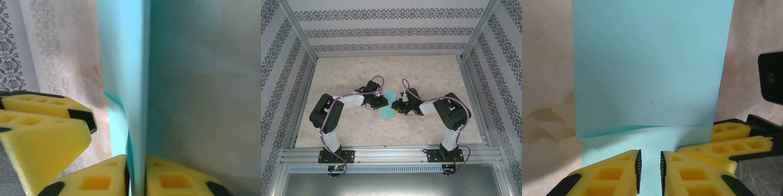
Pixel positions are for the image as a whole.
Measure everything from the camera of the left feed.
How much farther away does the surface at (45, 47) sit than the surface at (7, 139)? Measure in mm.
Answer: 262
How far off is the sheet near (126, 53) from whoever took this picture? Measure in mm.
Answer: 100
What's the distance from my viewpoint to the surface at (249, 188)? Measure in mm.
Answer: 62
Camera distance of the surface at (109, 148)? Measure in mm.
Answer: 169
